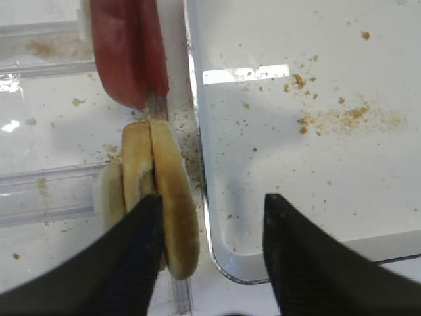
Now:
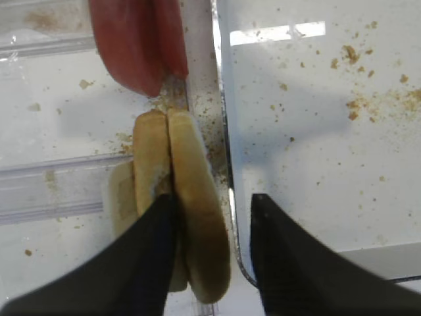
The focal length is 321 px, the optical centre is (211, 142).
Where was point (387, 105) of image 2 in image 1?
[329, 122]
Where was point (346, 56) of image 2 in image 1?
[295, 82]
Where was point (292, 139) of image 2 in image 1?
[255, 149]
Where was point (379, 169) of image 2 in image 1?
[327, 175]
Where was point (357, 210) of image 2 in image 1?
[311, 210]
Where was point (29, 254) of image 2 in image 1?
[17, 257]
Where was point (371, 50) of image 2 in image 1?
[314, 78]
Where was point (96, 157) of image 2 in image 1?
[84, 166]
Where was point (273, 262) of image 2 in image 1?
on the gripper
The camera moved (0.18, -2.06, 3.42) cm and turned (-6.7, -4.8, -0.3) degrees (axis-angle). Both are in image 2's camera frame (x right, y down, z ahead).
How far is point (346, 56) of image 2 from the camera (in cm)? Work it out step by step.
Same point in image 1: (295, 82)
Lens distortion: small
Without the rotation = (295, 82) rotated by (6.7, 4.8, 0.3) degrees = (328, 40)
Shift in x = 328 − 346 = -18 px
Pixels from centre = 328 − 211 = 117 px
Depth = (focal length × move right − pixels from centre × move ahead) ÷ shift = (321 × 0.18 − 117 × 3.42) ÷ (-18) = (57.78 − 400.14) ÷ (-18) = -342.36 ÷ (-18) = 19.0 cm
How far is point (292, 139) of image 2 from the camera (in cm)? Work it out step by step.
Same point in image 1: (255, 149)
Lens distortion: small
Without the rotation = (255, 149) rotated by (6.7, 4.8, 0.3) degrees = (283, 111)
Shift in y = 111 − 139 = -28 px
Pixels from centre = 111 − 142 = -31 px
Depth = (focal length × move down − pixels from centre × move ahead) ÷ shift = (321 × (-2.06) − (-31) × 3.42) ÷ (-28) = (-661.26 − (-106.02)) ÷ (-28) = -555.24 ÷ (-28) = 19.8 cm
